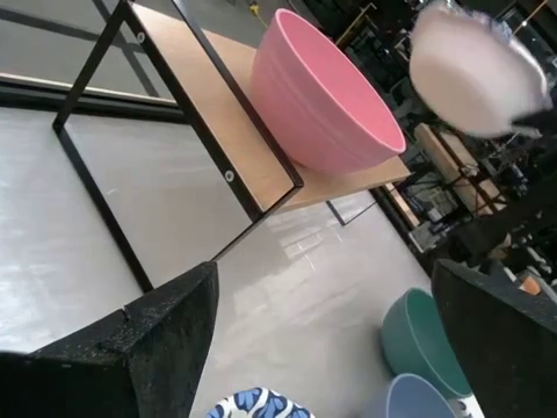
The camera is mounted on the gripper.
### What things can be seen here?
Several bowls, a wooden stand with a metal frame, a blue and white patterned dish, dark gripper fingers and a cluttered background are in view.

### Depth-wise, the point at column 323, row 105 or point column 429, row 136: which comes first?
The point at column 323, row 105

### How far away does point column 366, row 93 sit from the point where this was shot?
35.9 cm

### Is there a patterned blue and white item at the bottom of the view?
Yes, there is.

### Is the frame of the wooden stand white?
No, the frame is black.

